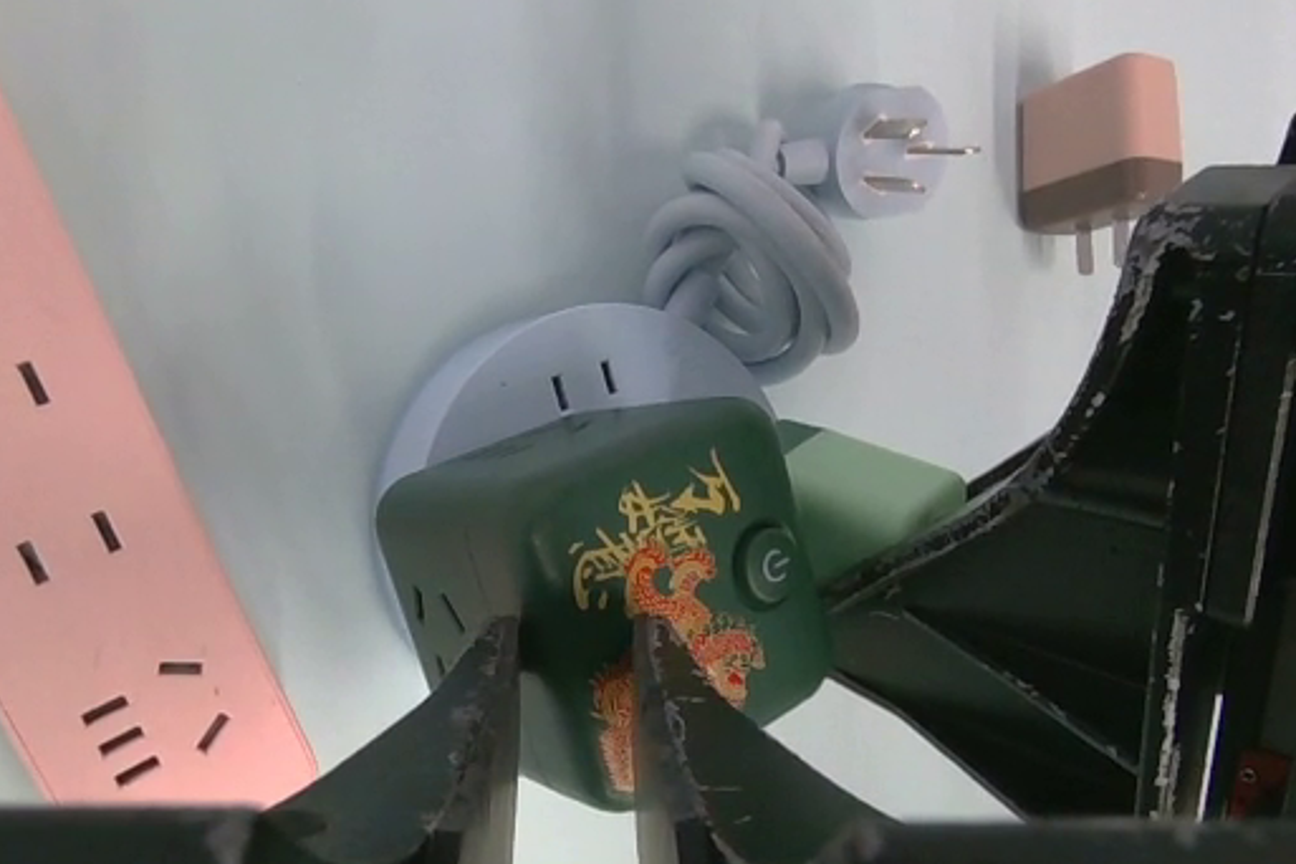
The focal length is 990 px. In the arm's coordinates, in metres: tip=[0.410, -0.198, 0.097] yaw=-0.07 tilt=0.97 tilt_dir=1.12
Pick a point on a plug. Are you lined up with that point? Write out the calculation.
Plug: at (872, 145)
Spot straight below the gripper: (574, 643)
Error right in the picture ≈ 0.129 m
Error up in the picture ≈ 0.119 m
Picture right, in the arm's axes = (cos(yaw), sin(yaw)) = (cos(-0.07), sin(-0.07)) = (0.998, -0.070)
Picture up, in the arm's axes = (-sin(yaw), cos(yaw)) = (0.070, 0.998)
Move = error right · picture right + error up · picture up = 0.129 · (0.998, -0.070) + 0.119 · (0.070, 0.998) = (0.137, 0.110) m
Target = tip + move = (0.410, -0.198) + (0.137, 0.110) = (0.547, -0.088) m
Length of the move = √(0.137² + 0.110²) = 0.176 m
Lined up (within 0.02 m)? 0.176 ≥ 0.02, so no
